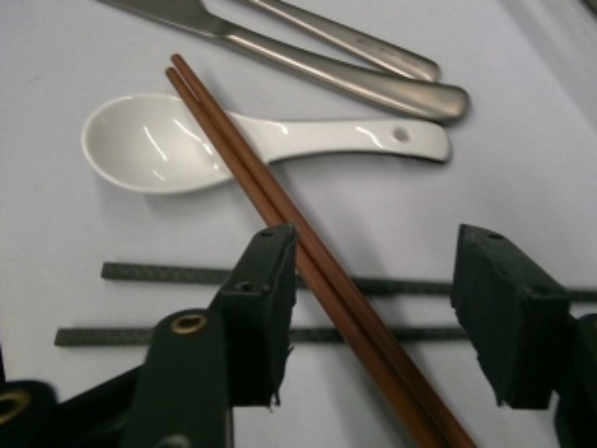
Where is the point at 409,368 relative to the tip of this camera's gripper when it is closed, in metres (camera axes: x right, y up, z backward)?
(0.009, -0.030, 0.011)

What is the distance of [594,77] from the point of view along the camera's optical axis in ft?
0.50

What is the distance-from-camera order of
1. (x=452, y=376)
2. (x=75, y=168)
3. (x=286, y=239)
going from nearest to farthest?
(x=286, y=239)
(x=452, y=376)
(x=75, y=168)

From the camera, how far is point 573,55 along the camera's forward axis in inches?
6.18

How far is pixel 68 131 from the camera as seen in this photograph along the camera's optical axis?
185 millimetres

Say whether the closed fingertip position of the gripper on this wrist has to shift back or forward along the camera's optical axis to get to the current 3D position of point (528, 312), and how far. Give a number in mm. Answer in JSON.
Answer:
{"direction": "back", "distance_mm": 48}

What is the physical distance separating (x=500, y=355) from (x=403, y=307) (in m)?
0.07

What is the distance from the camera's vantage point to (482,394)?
0.12m

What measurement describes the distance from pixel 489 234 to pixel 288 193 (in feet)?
0.28

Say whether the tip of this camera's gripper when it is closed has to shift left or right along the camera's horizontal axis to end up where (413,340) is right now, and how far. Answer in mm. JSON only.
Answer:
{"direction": "right", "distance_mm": 19}

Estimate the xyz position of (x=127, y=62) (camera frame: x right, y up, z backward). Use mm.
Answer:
(-78, 74, -193)

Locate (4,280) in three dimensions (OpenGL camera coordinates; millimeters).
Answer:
(-111, -22, -164)

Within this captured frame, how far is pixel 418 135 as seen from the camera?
0.15 meters

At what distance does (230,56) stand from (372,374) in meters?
0.15

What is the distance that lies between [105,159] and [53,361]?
0.07 m

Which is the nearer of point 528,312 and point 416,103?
point 528,312

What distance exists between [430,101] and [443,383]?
0.339 ft

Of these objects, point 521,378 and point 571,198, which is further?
point 571,198

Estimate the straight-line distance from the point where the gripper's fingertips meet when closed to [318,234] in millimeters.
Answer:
40

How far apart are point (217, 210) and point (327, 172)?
45 millimetres

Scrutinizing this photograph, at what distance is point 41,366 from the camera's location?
0.15 meters

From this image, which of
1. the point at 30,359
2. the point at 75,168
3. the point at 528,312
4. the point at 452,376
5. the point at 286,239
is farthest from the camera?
the point at 75,168

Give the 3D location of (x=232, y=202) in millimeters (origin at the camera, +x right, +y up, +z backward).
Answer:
(-25, 8, -160)

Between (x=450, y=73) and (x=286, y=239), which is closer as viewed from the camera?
(x=286, y=239)

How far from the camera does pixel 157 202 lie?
0.543 feet

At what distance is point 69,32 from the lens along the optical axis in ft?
0.68

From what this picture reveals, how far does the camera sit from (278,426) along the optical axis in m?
0.13
